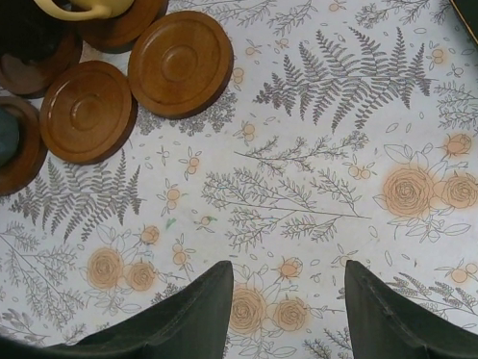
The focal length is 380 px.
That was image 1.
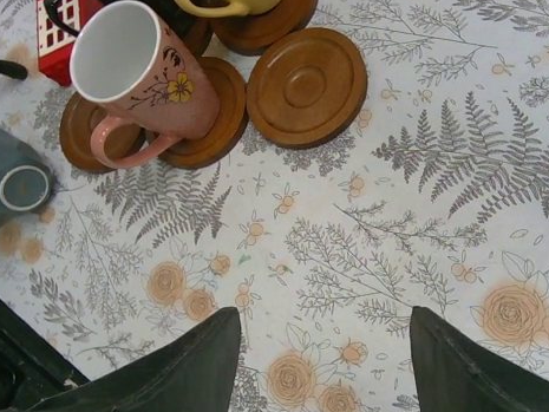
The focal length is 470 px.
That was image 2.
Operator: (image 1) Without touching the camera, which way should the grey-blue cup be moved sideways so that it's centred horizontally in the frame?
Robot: Right
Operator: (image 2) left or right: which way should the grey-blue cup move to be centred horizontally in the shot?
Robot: Right
